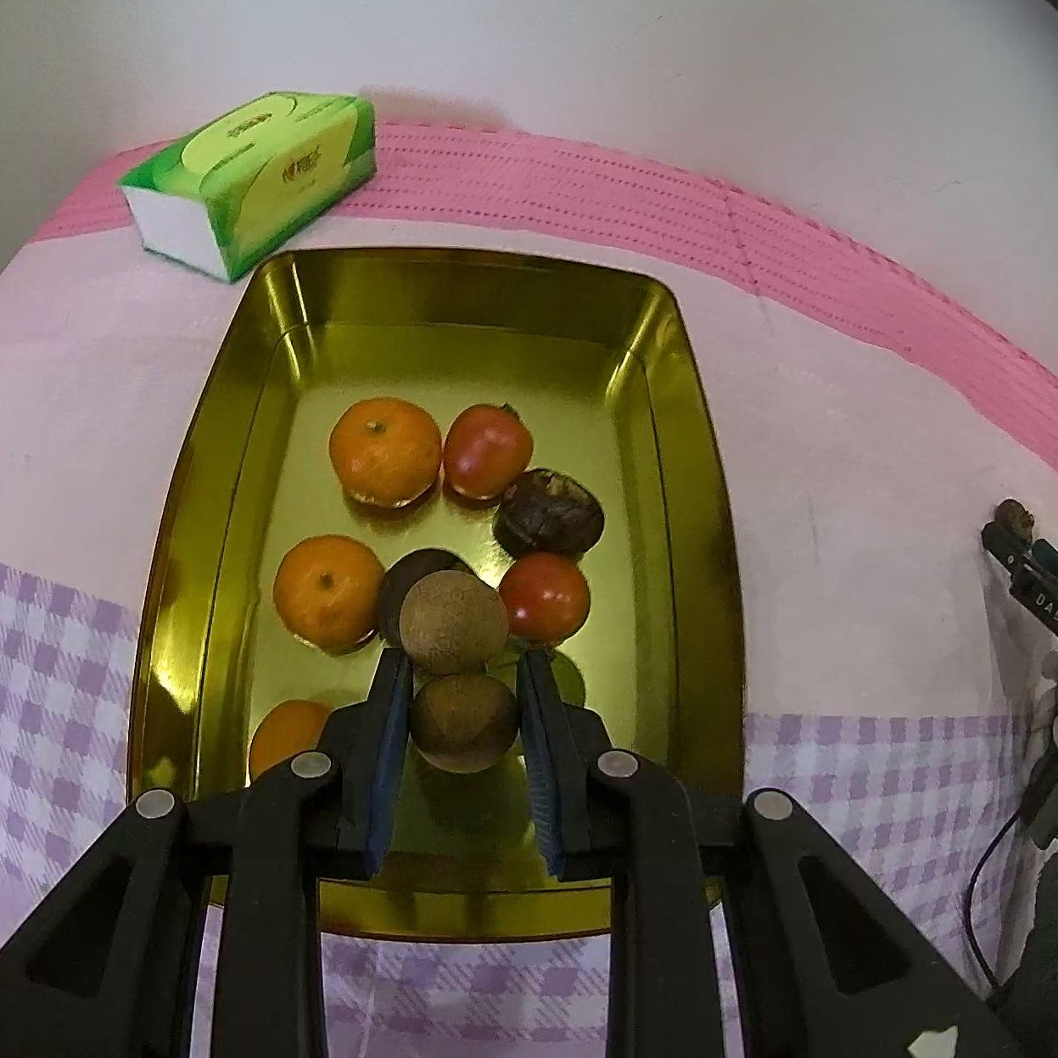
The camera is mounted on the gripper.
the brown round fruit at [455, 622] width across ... 2.6 centimetres
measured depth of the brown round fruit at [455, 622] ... 11.8 centimetres
